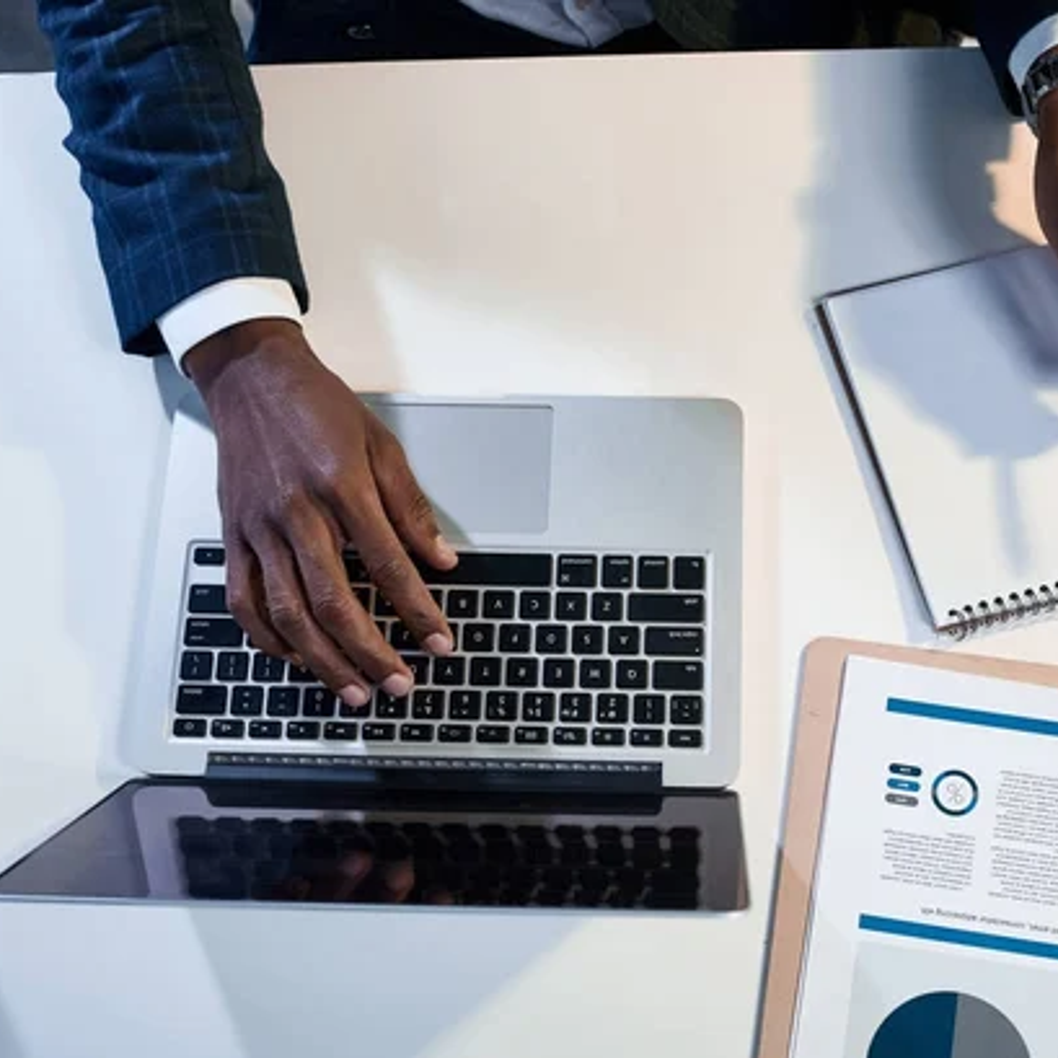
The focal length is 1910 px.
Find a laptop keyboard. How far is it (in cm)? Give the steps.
Location: (497, 668)
Endpoints: (177, 679), (704, 647)
Size in pixels = √((704 − 177)² + (679 − 647)²) = 528 px
True size ≈ 26.1 cm
Distance = focal length × true size / size in pixels = 1910 × 26.1 / 528 = 94.4 cm
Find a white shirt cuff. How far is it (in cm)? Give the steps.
Location: (226, 311)
Endpoints: (161, 332), (293, 291)
Size in pixels = √((293 − 161)² + (332 − 291)²) = 138 px
True size ≈ 7.0 cm
Distance = focal length × true size / size in pixels = 1910 × 7.0 / 138 = 96.9 cm
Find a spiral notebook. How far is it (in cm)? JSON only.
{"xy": [1002, 443], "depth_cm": 99.6}
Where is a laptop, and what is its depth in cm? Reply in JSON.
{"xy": [482, 723], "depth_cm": 93.6}
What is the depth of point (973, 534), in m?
0.980
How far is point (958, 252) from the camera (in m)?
1.043
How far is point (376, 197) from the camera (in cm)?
104.1
